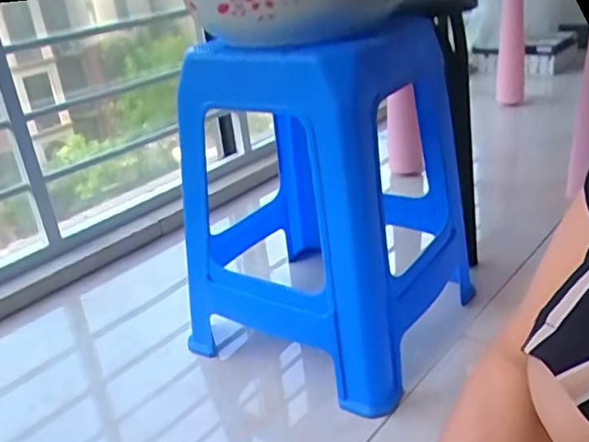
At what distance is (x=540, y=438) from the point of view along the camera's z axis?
37.2 centimetres

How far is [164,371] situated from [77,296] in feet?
1.405

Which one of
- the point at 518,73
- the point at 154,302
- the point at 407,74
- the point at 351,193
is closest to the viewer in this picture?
the point at 351,193

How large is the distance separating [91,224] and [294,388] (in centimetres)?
67.9

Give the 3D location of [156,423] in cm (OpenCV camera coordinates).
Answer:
(-36.9, 54.2, 160.9)

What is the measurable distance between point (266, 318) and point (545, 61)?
1.994 m

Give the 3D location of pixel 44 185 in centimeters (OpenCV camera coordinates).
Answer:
(-52.7, -7.4, 126.5)

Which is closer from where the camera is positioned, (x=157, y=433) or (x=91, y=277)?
(x=91, y=277)

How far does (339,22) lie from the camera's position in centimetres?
72.2

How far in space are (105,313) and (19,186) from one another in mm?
338

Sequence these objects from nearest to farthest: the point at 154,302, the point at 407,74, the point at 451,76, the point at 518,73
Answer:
the point at 407,74 → the point at 451,76 → the point at 154,302 → the point at 518,73

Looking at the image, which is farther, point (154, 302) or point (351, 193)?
point (154, 302)

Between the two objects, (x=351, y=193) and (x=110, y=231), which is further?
(x=110, y=231)

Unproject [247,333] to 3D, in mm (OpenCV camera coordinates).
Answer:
(-75, 178, 950)

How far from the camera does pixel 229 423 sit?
3.162 feet

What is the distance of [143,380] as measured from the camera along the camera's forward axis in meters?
1.542

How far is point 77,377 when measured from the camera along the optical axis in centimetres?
135.9

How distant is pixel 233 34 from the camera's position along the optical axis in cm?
74.5

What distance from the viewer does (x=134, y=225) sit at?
140.4cm

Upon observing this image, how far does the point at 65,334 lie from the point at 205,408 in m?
0.587

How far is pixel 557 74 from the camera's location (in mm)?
2379

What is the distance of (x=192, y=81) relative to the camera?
792mm

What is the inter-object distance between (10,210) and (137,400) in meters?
0.572
